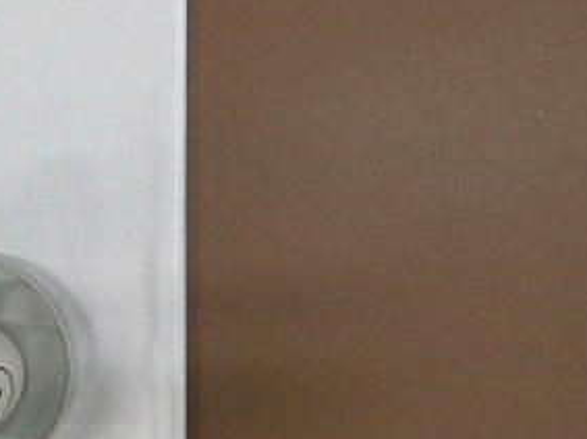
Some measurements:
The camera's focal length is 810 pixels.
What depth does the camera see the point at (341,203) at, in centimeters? 64.2
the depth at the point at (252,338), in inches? 25.6
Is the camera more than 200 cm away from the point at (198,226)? no
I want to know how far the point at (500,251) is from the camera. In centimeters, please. 63.3
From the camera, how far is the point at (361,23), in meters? 0.638
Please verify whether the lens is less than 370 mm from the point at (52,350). no
